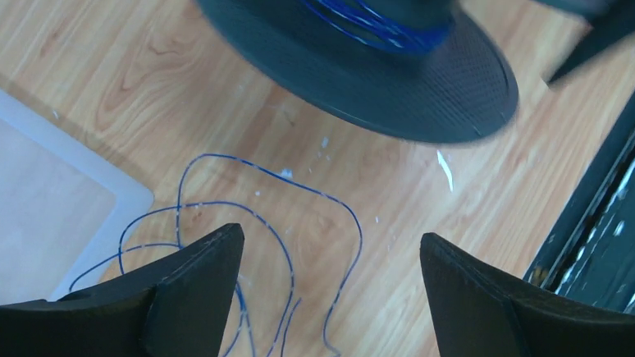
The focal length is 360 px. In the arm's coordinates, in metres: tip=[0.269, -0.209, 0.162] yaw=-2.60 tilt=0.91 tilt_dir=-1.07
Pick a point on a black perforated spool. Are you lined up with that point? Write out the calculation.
Black perforated spool: pixel (440, 98)
Going straight down, the gripper lands at: (322, 221)
Offset right in the picture ≈ 0.047 m
Offset up in the picture ≈ 0.061 m
Picture right, in the arm's axes = (cos(yaw), sin(yaw)) = (cos(-2.60), sin(-2.60)) = (-0.857, -0.516)
Picture up, in the arm's axes = (-sin(yaw), cos(yaw)) = (0.516, -0.857)
Move = offset right · picture right + offset up · picture up = 0.047 · (-0.857, -0.516) + 0.061 · (0.516, -0.857) = (-0.009, -0.077) m
Goal = tip + move = (0.269, -0.209) + (-0.009, -0.077) = (0.260, -0.286) m
Distance to move = √((-0.009)² + (-0.077)²) = 0.078 m
Lined up (within 0.02 m)? 0.078 ≥ 0.02, so no
